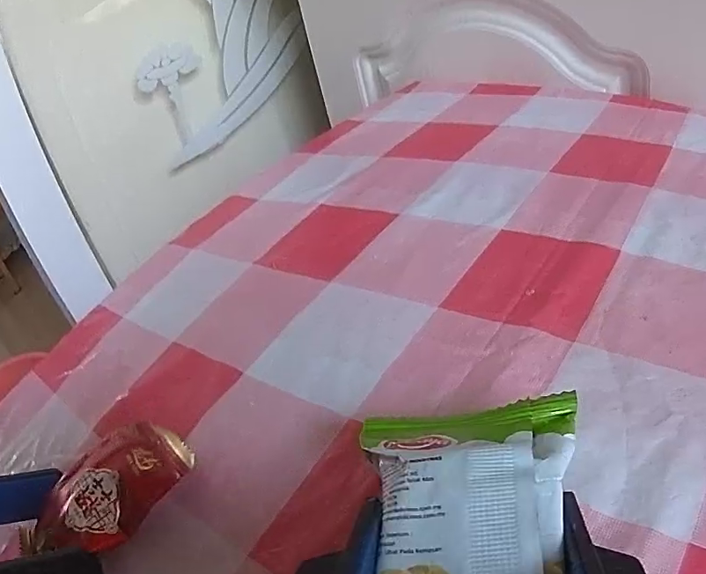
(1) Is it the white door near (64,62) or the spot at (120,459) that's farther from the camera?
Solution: The white door near (64,62)
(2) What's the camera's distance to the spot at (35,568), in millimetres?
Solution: Approx. 120 millimetres
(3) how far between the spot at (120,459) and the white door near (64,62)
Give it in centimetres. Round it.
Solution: Approx. 44 centimetres
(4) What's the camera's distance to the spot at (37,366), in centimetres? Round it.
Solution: Approx. 28 centimetres
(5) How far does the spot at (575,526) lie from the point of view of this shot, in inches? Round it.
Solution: Approx. 4 inches
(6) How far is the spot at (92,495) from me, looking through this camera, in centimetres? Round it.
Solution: Approx. 15 centimetres
